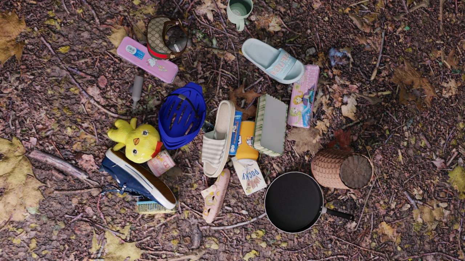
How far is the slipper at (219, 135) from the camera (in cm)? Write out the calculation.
Edge pixels: (222, 100), (211, 177)
Actual span parallel to the image plane ≈ 26.6 cm
Span in the image = √((222 - 211)² + (177 - 100)²) = 78 px
Focal length ≈ 330 px
Depth = focal length · actual span / span in the image = 330 · 26.6 / 78 = 112.5 cm
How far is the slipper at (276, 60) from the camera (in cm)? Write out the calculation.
Edge pixels: (244, 41), (299, 79)
Actual span parallel to the image plane ≈ 23.8 cm
Span in the image = √((299 - 244)² + (79 - 41)²) = 67 px
Depth = focal length · actual span / span in the image = 330 · 23.8 / 67 = 117.2 cm
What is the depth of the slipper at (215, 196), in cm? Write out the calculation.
Edge pixels: (223, 169), (208, 223)
Actual span parallel to the image plane ≈ 19.8 cm
Span in the image = √((223 - 208)² + (223 - 169)²) = 56 px
Depth = focal length · actual span / span in the image = 330 · 19.8 / 56 = 116.7 cm
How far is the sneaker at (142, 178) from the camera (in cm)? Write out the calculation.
Edge pixels: (102, 159), (172, 208)
Actual span parallel to the image plane ≈ 28.4 cm
Span in the image = √((172 - 102)² + (208 - 159)²) = 85 px
Depth = focal length · actual span / span in the image = 330 · 28.4 / 85 = 110.3 cm
